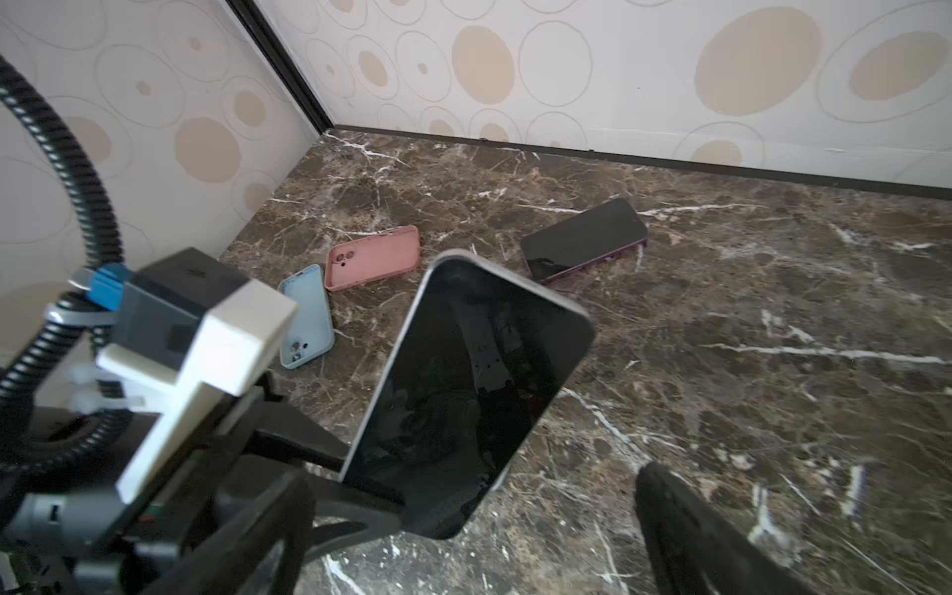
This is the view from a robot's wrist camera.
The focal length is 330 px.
The real-world length of the dark phone comes to approximately 145 millimeters.
